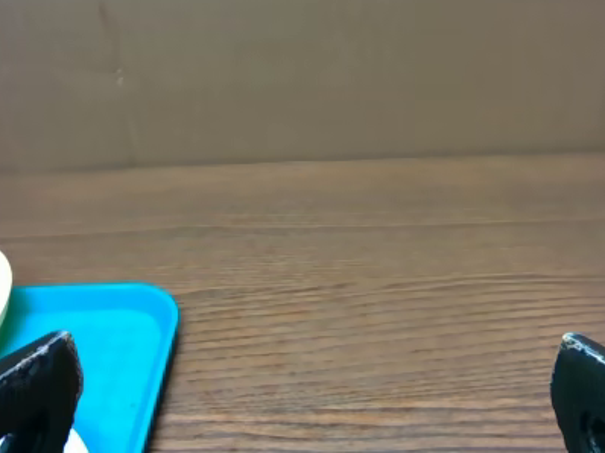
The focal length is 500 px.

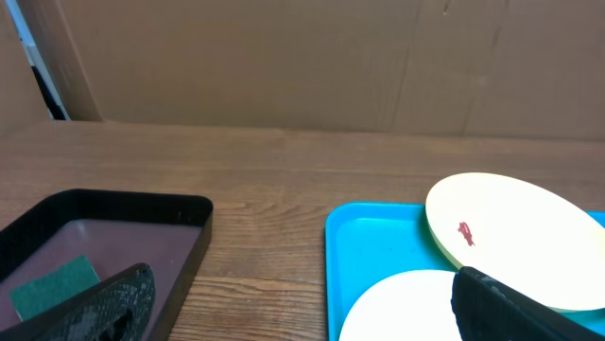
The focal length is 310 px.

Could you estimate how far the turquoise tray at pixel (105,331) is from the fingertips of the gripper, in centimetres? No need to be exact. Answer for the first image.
Roughly 31 cm.
